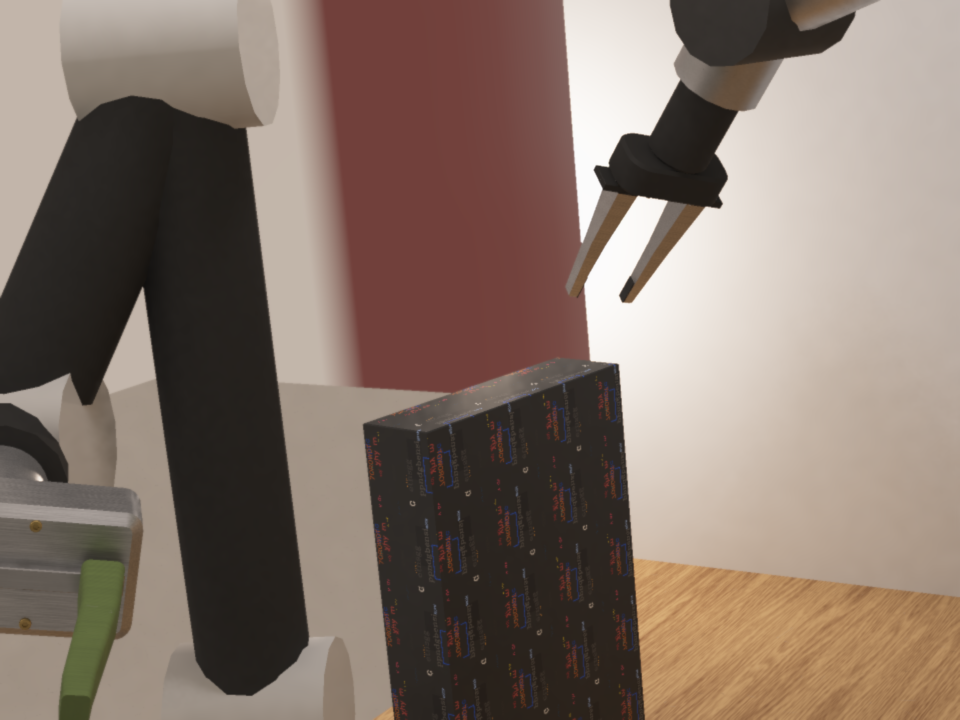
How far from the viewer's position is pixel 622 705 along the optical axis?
3.895ft

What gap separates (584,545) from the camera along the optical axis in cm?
114.0

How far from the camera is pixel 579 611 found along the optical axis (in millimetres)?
1142

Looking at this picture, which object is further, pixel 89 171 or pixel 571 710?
pixel 571 710

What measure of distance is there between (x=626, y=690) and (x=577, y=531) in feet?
0.447

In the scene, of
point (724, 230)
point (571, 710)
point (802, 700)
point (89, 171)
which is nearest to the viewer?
point (89, 171)

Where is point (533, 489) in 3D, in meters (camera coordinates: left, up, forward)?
(-0.035, -0.084, 1.095)

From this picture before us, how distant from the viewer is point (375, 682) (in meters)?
3.758

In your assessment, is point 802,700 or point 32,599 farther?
point 802,700

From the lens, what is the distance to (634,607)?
118.9 cm

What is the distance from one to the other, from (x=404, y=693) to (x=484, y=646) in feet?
0.201

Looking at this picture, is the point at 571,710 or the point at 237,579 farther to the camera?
the point at 571,710

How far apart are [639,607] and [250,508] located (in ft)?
2.362

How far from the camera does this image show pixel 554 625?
112.2 centimetres

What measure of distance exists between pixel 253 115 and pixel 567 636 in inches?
18.48

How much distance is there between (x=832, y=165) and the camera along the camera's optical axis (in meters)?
1.452

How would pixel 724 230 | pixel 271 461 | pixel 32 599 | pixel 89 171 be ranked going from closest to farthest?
pixel 32 599
pixel 89 171
pixel 271 461
pixel 724 230

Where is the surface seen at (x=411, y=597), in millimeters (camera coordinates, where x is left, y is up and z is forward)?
(43, -149, 1056)

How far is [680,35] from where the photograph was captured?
1.115 metres

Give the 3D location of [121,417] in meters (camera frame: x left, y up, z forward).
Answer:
(1.398, -0.224, 6.555)

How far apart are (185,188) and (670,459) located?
86.4cm

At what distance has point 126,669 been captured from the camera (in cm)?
396.7

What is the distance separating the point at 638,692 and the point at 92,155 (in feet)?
1.948
